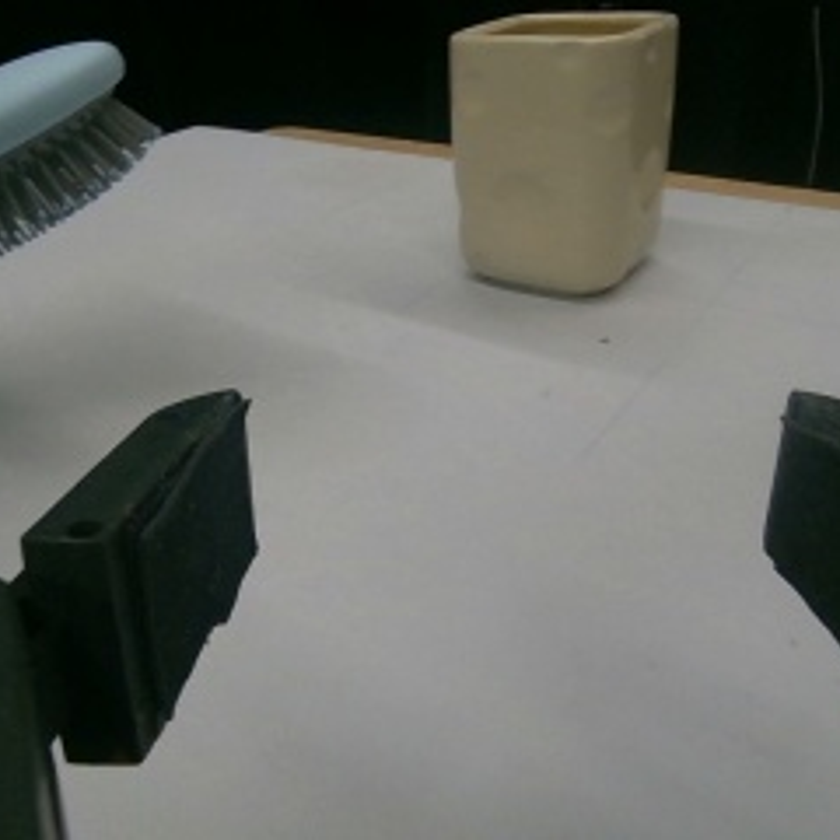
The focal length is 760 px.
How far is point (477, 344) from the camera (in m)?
0.313
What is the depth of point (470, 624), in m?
0.192
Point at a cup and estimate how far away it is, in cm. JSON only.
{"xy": [561, 75], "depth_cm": 29.0}
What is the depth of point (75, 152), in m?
0.234
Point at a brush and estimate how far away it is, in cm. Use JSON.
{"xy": [5, 152], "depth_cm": 22.0}
